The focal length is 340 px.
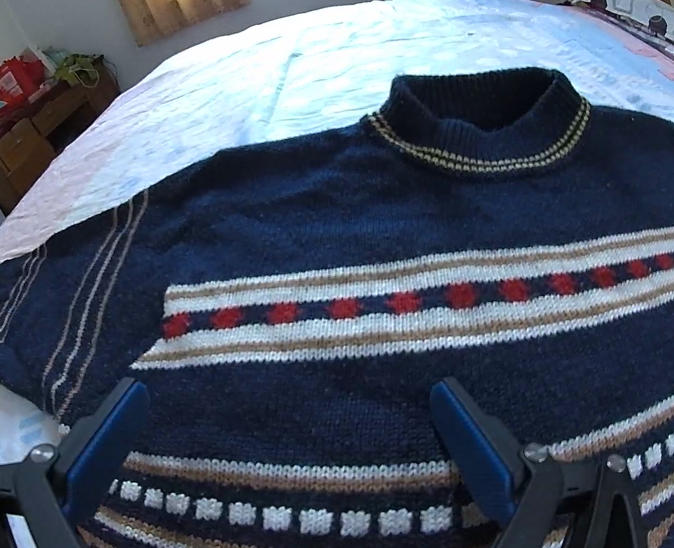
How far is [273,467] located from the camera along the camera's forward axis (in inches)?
3.89

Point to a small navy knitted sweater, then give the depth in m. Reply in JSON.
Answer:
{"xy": [352, 217], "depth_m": 0.176}

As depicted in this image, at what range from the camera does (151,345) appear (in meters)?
0.147

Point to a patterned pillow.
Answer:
[656,24]

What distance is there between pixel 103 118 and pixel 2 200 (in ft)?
4.034

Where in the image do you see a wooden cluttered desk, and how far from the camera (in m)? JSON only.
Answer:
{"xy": [27, 134], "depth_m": 1.024}

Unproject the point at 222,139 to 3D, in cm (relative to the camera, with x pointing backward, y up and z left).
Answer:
(-29.0, 12.9, 10.6)

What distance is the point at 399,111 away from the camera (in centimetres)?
19.8

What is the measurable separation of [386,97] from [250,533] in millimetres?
323

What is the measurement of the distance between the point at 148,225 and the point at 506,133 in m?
0.254

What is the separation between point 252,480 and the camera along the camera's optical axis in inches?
3.79

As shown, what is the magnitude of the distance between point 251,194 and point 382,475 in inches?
6.58

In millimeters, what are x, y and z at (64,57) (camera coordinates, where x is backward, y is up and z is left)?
(-1344, 1509, 1738)

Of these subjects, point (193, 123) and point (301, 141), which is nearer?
point (301, 141)

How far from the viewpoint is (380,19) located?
21.14 inches

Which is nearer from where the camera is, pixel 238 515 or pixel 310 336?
pixel 238 515

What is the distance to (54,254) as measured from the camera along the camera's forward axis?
0.786 ft

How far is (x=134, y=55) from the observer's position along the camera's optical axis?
5.030 feet

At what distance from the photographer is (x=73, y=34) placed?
129.6 cm

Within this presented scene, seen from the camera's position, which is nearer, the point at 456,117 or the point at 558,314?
the point at 558,314
